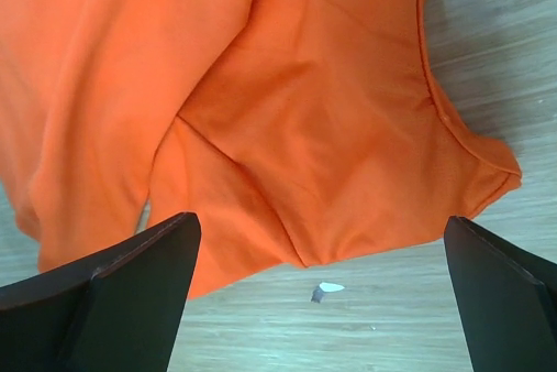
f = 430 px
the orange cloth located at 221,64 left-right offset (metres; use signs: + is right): -0.050
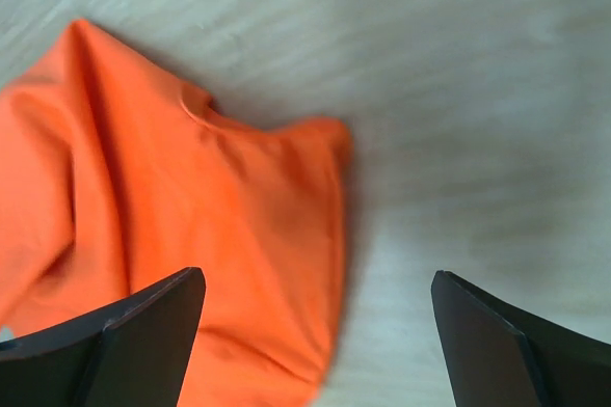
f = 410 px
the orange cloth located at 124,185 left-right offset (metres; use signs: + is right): -0.116
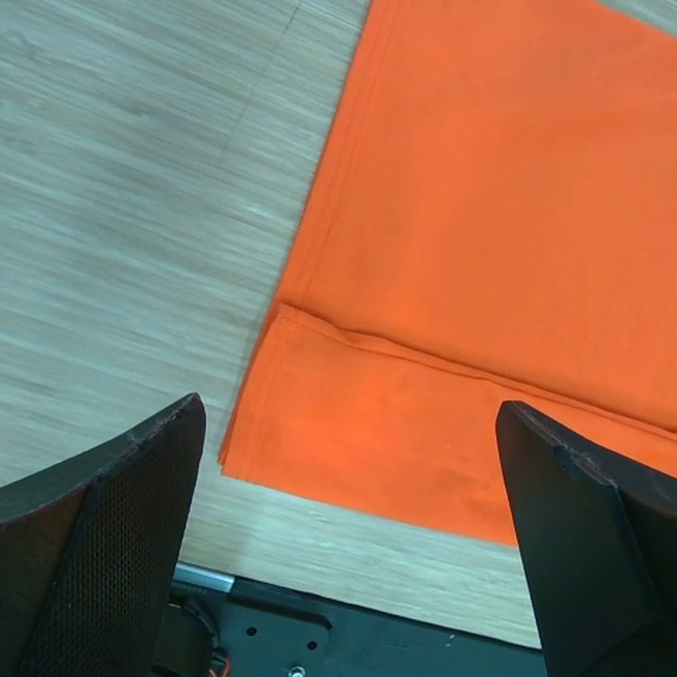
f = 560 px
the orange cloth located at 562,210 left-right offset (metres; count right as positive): +0.127
